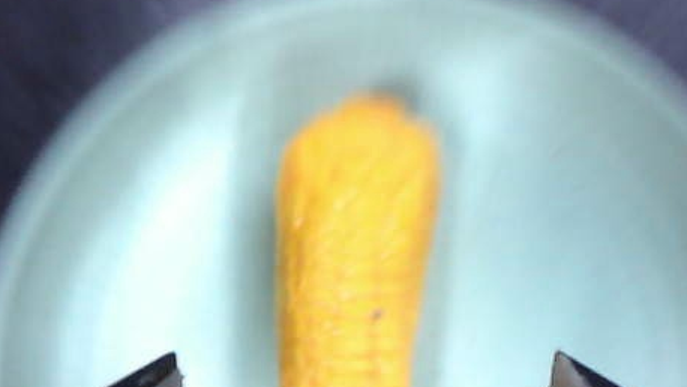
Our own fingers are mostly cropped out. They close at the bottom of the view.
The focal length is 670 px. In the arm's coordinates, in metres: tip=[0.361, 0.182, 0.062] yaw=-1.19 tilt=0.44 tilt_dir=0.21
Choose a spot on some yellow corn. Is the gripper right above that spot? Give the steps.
Yellow corn: at (359, 173)
Going straight down, the gripper lands at: (362, 361)
Error right in the picture ≈ -0.001 m
Error up in the picture ≈ 0.040 m
Picture right, in the arm's axes = (cos(yaw), sin(yaw)) = (cos(-1.19), sin(-1.19)) = (0.372, -0.928)
Picture up, in the arm's axes = (-sin(yaw), cos(yaw)) = (0.928, 0.372)
Move = error right * picture right + error up * picture up = -0.001 * (0.372, -0.928) + 0.040 * (0.928, 0.372) = (0.037, 0.016) m
New position = tip + move = (0.361, 0.182) + (0.037, 0.016) = (0.398, 0.198) m
Distance to move = sqrt(0.037^2 + 0.016^2) = 0.040 m
Lined up (within 0.02 m)? 0.040 >= 0.02, so no
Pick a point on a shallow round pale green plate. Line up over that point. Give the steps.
Shallow round pale green plate: at (608, 234)
Going straight down, the gripper lands at: (362, 361)
Error right in the picture ≈ 0.069 m
Error up in the picture ≈ 0.030 m
Picture right, in the arm's axes = (cos(yaw), sin(yaw)) = (cos(-1.19), sin(-1.19)) = (0.372, -0.928)
Picture up, in the arm's axes = (-sin(yaw), cos(yaw)) = (0.928, 0.372)
Move = error right * picture right + error up * picture up = 0.069 * (0.372, -0.928) + 0.030 * (0.928, 0.372) = (0.054, -0.053) m
New position = tip + move = (0.361, 0.182) + (0.054, -0.053) = (0.415, 0.129) m
Distance to move = sqrt(0.054^2 + (-0.053)^2) = 0.076 m
Lined up before the move (within 0.02 m)? 0.076 >= 0.02, so no
